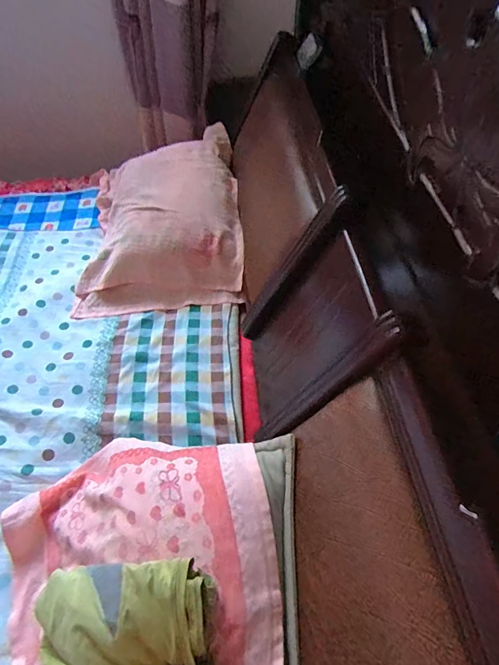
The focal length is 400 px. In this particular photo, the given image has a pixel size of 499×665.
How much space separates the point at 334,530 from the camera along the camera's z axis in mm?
490

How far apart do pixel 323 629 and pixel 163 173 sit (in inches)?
42.06

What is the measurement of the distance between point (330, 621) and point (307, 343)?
437 millimetres

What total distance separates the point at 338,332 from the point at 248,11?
1198 millimetres

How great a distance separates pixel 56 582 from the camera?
533 millimetres

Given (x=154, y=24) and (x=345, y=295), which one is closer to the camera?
(x=345, y=295)

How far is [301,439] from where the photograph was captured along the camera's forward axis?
592mm

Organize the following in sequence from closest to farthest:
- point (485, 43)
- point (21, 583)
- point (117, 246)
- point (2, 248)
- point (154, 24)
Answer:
1. point (485, 43)
2. point (21, 583)
3. point (117, 246)
4. point (2, 248)
5. point (154, 24)

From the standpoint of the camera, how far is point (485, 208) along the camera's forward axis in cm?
46.2

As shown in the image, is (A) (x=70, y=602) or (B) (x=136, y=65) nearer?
(A) (x=70, y=602)

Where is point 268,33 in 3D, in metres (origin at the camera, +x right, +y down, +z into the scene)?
(0.062, -0.978, 1.383)

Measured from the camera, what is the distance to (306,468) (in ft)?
1.858

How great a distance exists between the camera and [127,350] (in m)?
0.911

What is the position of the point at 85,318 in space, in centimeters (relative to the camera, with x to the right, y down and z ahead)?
(-40.4, -3.2, 98.7)

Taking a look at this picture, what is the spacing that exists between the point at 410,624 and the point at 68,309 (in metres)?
0.942

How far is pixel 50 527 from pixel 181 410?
0.991ft

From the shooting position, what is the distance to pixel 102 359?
0.900 metres

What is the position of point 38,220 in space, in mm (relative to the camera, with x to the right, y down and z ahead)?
(-649, -339, 1248)

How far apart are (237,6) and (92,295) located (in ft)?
3.432

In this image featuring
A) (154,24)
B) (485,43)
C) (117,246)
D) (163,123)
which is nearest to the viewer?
(485,43)

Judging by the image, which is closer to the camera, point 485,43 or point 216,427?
point 485,43

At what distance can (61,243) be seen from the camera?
1145 millimetres

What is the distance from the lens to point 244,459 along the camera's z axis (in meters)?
0.604
